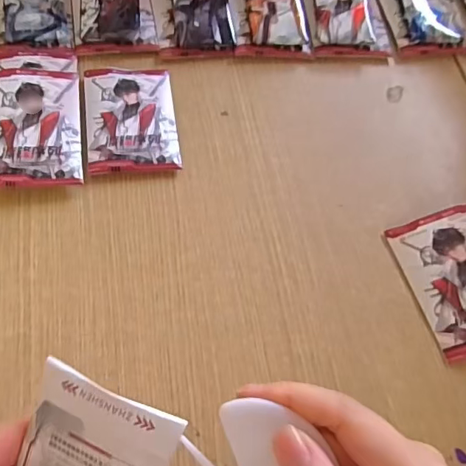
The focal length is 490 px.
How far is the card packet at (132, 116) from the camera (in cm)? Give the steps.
Opposite edges: (132, 71), (132, 171)
True span ≈ 8.2 cm
Apparent span = 171 − 71 = 100 px
Depth = focal length × true span ÷ apparent span = 490 × 8.2 ÷ 100 = 40.2 cm
